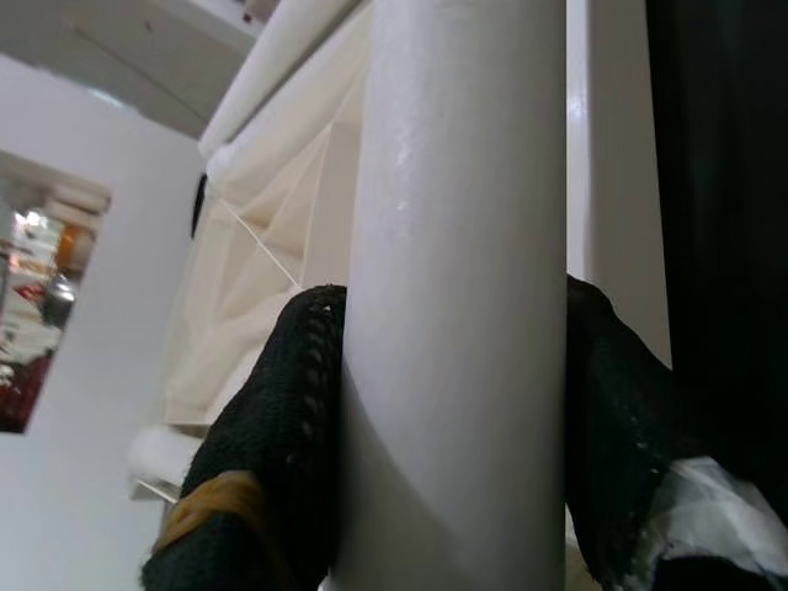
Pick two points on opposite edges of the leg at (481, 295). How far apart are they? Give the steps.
Real size ≈ 3.1 cm
Edge pixels: (349, 294), (565, 296)
Size in the image = sqrt((565 - 349)^2 + (296 - 294)^2) = 216 px
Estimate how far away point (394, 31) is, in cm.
7.5
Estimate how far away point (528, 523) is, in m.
0.063
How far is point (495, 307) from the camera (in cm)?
6.5
